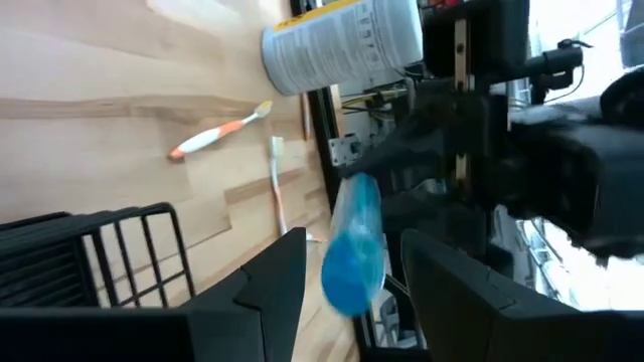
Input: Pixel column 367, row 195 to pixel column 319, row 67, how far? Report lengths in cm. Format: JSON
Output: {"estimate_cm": 32.7}
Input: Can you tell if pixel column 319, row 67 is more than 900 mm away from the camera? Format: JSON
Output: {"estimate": false}
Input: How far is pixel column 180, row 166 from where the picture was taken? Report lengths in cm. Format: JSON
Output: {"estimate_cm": 28.7}
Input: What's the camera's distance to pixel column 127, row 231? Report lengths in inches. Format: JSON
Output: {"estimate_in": 9.2}
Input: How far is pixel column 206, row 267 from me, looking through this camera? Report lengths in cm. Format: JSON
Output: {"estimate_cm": 30.2}
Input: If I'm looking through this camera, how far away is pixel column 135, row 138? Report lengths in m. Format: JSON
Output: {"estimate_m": 0.249}
